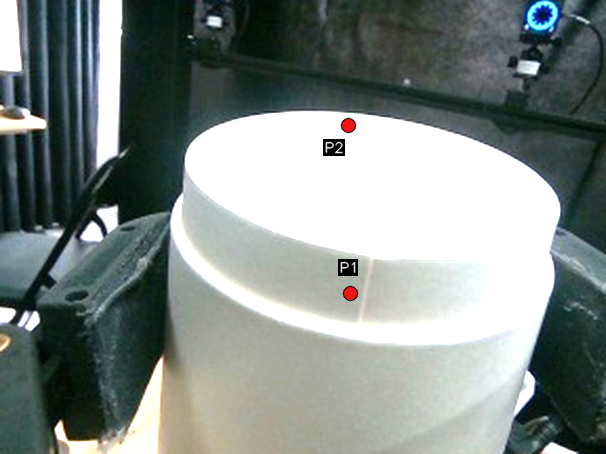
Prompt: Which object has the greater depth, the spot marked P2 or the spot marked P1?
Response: the spot marked P2

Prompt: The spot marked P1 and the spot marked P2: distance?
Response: 5.8 cm

